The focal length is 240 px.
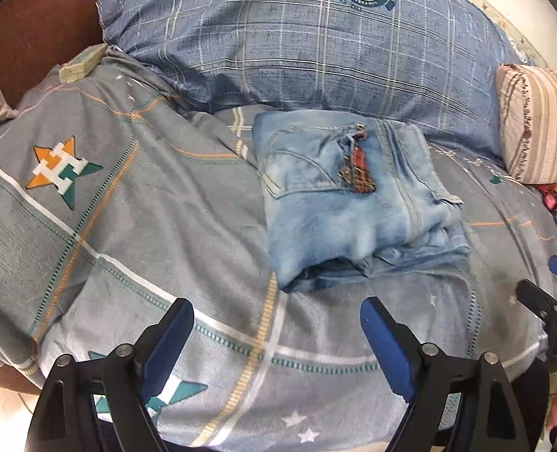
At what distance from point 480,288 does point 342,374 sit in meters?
0.18

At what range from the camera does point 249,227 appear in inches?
9.04

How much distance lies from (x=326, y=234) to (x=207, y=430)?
178 millimetres

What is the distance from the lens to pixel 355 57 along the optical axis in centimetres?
38.9

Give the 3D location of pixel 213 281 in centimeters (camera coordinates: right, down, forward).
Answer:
(-5.4, 4.5, 19.0)

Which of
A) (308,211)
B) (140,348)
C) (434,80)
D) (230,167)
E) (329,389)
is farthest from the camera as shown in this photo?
(434,80)

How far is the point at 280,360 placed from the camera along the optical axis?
153mm

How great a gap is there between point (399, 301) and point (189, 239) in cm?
20.2

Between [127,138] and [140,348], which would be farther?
[127,138]

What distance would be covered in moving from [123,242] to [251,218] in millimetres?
136

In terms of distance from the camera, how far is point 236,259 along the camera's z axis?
20.7 centimetres

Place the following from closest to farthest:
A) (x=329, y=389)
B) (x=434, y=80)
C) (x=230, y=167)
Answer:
1. (x=329, y=389)
2. (x=230, y=167)
3. (x=434, y=80)

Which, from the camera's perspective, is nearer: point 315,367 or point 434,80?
point 315,367

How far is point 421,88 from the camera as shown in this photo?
40.3 centimetres

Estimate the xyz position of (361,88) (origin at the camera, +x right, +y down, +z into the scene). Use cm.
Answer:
(17.5, -29.3, 42.4)

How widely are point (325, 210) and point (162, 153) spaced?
24.0 cm

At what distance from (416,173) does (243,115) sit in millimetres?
326

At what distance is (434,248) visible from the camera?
201 millimetres

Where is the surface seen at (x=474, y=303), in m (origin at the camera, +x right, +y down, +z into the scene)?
(0.203, 0.078, 0.177)

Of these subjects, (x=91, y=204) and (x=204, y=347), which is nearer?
(x=204, y=347)

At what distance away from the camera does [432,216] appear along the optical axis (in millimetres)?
189

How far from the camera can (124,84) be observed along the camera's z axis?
12.96 inches

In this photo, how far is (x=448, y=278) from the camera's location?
19.9cm
